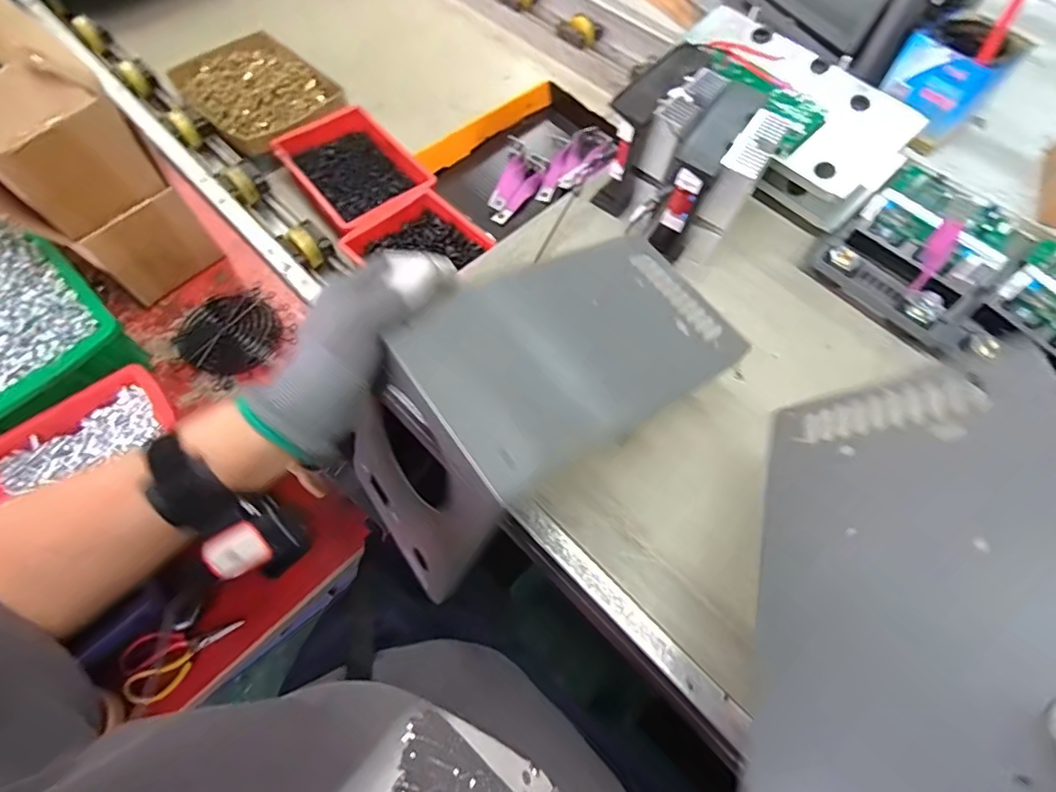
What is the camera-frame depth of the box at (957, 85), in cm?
62.0
